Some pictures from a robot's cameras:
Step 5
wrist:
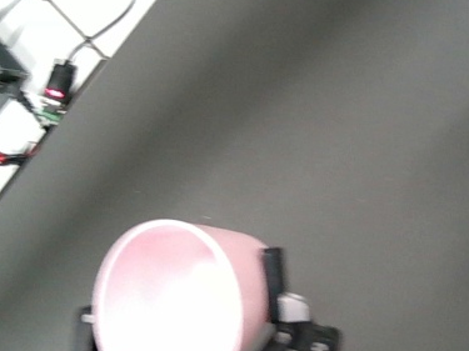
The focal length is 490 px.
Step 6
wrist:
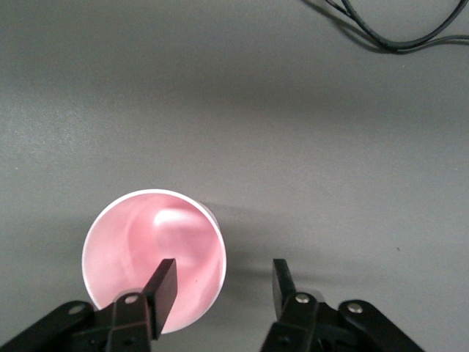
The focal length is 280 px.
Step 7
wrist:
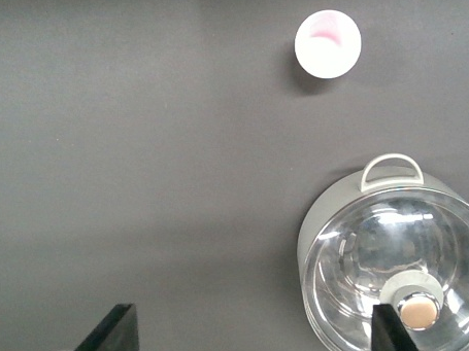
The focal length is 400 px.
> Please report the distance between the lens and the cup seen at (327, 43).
~53.0 centimetres.
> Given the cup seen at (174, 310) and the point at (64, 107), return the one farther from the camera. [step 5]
The point at (64, 107).
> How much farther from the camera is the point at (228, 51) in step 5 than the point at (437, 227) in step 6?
39.7 centimetres.
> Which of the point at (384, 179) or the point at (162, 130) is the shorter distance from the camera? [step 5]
The point at (384, 179).
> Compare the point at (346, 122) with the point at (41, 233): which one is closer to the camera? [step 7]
The point at (346, 122).
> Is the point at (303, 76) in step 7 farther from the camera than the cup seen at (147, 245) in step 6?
Yes.
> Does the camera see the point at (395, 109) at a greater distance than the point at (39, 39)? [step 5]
No.
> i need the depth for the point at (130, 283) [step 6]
~17.2 centimetres.
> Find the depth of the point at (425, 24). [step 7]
~51.1 centimetres.
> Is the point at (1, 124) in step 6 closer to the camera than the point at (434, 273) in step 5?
Yes.
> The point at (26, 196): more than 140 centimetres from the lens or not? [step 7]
No.
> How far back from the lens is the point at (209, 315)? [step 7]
~63.2 centimetres.
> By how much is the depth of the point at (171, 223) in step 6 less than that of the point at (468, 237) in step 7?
23.7 centimetres.
